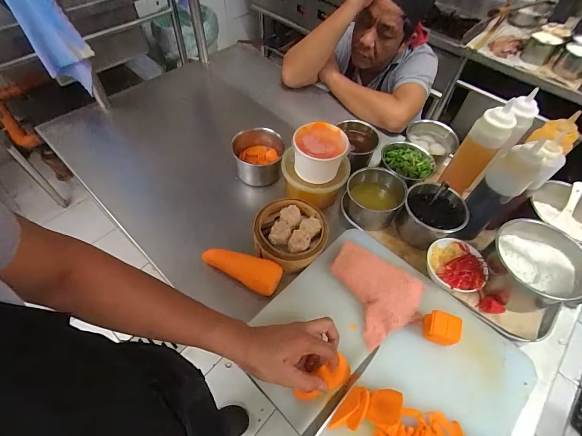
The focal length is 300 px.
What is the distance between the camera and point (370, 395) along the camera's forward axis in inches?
17.74

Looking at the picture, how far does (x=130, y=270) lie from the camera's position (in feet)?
1.281

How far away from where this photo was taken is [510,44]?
50.36 inches

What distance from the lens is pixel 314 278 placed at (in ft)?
1.821

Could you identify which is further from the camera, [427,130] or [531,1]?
[531,1]

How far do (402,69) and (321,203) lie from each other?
0.615 m

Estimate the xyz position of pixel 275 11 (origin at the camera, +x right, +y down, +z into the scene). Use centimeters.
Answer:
(-11.2, -153.0, 224.8)

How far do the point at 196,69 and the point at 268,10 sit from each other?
1.618 metres

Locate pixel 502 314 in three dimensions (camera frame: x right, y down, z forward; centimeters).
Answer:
(39.7, 18.0, 57.0)

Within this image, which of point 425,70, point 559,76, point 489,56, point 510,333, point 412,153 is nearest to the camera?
point 510,333

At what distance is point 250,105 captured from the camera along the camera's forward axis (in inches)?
41.26

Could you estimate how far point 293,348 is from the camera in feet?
1.354

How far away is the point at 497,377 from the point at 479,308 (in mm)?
121

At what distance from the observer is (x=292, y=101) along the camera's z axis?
37.54 inches

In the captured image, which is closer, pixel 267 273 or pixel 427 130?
pixel 267 273

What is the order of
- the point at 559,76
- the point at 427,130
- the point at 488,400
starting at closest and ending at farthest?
1. the point at 488,400
2. the point at 427,130
3. the point at 559,76

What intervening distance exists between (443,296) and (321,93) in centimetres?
68.6

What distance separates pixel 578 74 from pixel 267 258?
1.476 metres

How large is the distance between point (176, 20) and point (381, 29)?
127.6 centimetres

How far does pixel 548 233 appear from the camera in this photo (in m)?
0.571

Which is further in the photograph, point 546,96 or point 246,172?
point 546,96

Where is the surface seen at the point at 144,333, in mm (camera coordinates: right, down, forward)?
(-188, 149, 392)

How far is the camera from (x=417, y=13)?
0.801 metres
